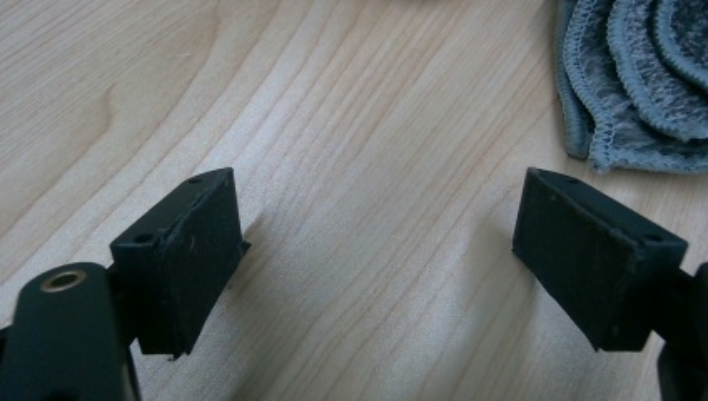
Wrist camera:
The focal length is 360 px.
The surface at (591,370) sits 9.0 cm from the camera.
The distance from the camera to the crumpled grey cloth at (638,81) is 10.9 cm.
For the surface at (650,77) versus the surface at (229,191), the deeper object is the surface at (650,77).
The surface at (137,102) appears at a camera distance of 12.2 cm.
From the surface at (229,191) to the crumpled grey cloth at (638,81) it is 12.3 cm.
